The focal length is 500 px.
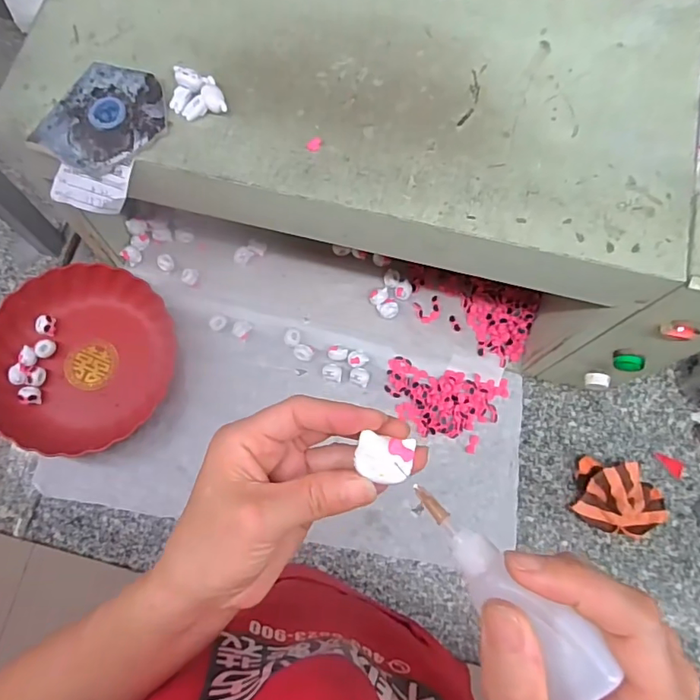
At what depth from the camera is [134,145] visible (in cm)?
40.9

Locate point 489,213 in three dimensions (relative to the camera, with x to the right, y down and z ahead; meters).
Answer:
(0.110, -0.109, 0.413)

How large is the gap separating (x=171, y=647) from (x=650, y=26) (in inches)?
24.27

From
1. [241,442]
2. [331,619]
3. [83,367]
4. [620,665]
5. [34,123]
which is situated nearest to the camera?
[620,665]

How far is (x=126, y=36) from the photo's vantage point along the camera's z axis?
0.45 m

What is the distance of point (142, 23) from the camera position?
18.00 inches

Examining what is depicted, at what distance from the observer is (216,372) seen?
0.66 m

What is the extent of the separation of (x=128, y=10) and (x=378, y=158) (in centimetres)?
27.9

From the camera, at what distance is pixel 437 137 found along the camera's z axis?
1.411ft

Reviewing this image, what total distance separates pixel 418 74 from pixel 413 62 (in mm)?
14

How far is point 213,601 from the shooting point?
219 mm

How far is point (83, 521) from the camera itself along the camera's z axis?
1.950ft

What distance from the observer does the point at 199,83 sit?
1.374 ft

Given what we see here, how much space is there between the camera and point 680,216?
0.42 meters

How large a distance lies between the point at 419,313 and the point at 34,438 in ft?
1.70

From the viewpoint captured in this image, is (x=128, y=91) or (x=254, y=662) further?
(x=128, y=91)

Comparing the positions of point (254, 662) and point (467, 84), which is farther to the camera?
point (467, 84)

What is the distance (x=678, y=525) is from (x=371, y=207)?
1.818ft

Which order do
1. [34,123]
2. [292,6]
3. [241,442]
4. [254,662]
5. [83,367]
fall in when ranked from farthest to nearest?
[83,367] > [292,6] > [34,123] > [254,662] > [241,442]

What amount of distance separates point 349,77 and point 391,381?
1.170 feet

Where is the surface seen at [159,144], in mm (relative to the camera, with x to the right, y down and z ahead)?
(-161, -173, 417)

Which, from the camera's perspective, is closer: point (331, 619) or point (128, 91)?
point (331, 619)

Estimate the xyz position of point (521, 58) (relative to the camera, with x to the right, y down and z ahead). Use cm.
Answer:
(14.9, -25.5, 46.3)
